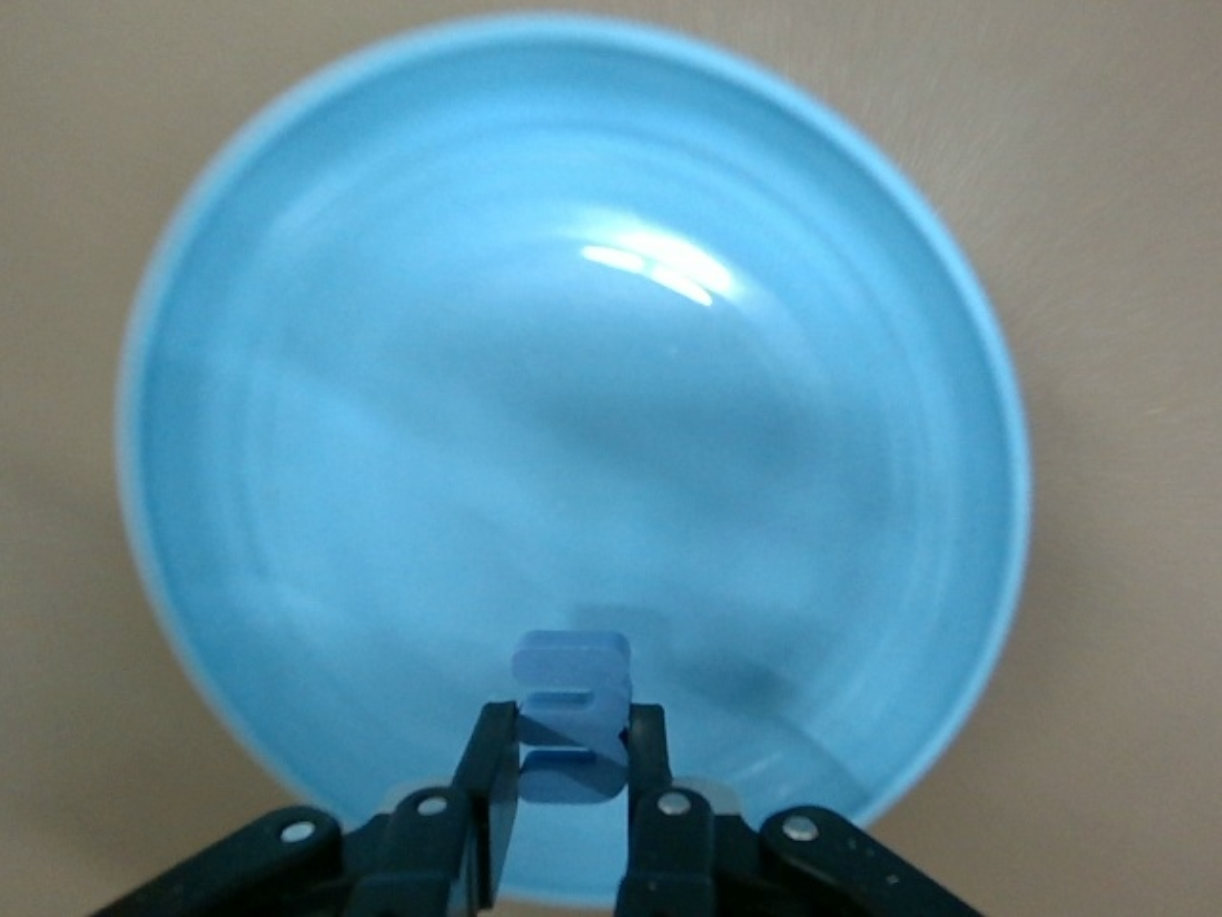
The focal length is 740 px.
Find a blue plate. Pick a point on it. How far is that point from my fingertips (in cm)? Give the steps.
Where the fingertips would meet: pixel (570, 746), depth ≈ 16.4 cm
Blue plate: pixel (573, 383), depth ≈ 17.2 cm
Ahead = object depth - fingertip depth = 17.2 - 16.4 = 0.8 cm
Right of the fingertips ≈ 0.0 cm
Down from the fingertips ≈ -8.2 cm
Distance = √(ahead² + right² + down²) = √(0.8² + 0.0² + (-8.2)²) = 8.2 cm
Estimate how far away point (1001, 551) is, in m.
0.15
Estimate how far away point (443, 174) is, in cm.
15.7
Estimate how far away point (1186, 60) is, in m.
0.14
